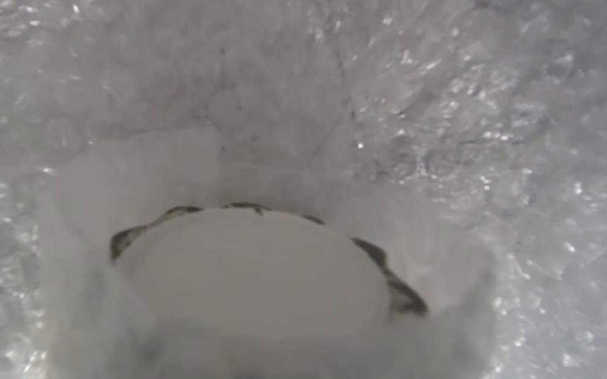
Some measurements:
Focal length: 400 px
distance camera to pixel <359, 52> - 10.8 centimeters.
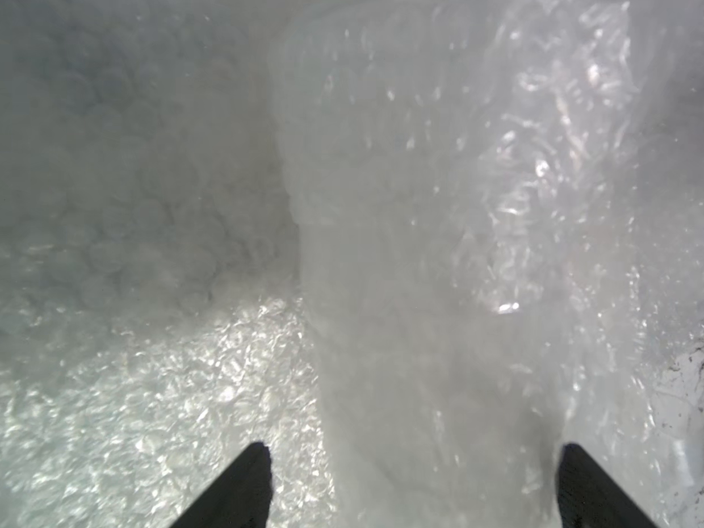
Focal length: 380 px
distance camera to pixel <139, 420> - 16.1 centimeters.
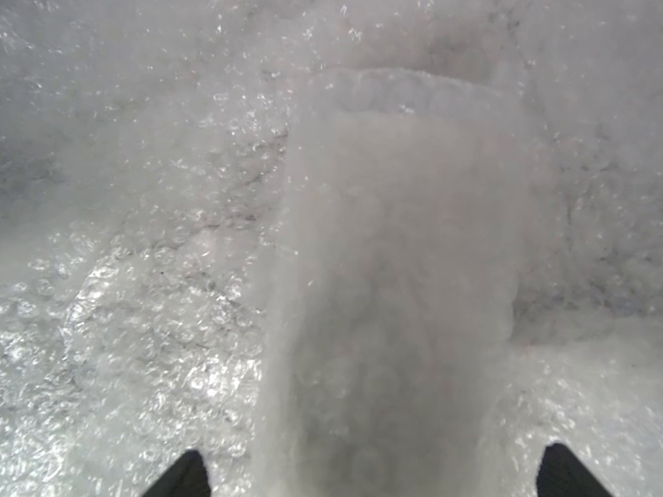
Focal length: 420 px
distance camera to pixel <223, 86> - 19.9 centimeters.
